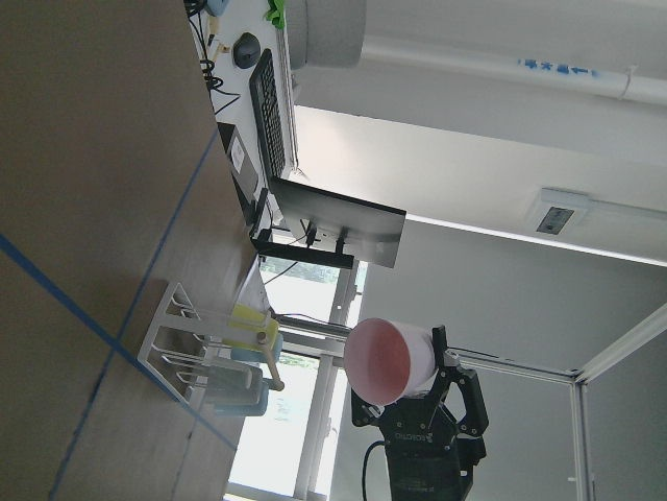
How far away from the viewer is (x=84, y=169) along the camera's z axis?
0.515 metres

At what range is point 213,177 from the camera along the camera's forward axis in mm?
854

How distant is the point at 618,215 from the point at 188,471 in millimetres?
2439

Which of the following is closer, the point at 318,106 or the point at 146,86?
the point at 146,86

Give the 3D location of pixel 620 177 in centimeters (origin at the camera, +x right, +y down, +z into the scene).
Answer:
(139.7, -36.7, 235.7)

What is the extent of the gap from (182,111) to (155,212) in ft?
0.502

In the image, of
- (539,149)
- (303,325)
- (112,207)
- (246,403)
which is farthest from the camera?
(539,149)

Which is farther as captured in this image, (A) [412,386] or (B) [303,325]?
(B) [303,325]

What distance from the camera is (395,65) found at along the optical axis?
8.242ft

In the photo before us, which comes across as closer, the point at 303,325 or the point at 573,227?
the point at 303,325

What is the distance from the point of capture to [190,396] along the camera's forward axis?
36.03 inches

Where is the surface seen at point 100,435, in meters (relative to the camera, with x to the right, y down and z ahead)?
(-0.309, 0.241, 0.640)

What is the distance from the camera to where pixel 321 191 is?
108.9cm

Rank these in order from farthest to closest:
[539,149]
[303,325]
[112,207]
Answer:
[539,149] > [303,325] > [112,207]

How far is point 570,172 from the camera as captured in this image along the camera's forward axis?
240.3cm

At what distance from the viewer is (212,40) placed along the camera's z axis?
959 millimetres

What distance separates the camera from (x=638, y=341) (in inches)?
44.78

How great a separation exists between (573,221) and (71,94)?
8.637 feet

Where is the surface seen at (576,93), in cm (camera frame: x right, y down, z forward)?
(121.6, -80.0, 242.2)

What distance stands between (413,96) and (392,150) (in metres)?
0.291

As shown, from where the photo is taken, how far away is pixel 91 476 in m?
0.633

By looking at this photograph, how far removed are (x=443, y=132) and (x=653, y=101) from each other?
1.013 m

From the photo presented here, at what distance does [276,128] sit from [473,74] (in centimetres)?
138.1
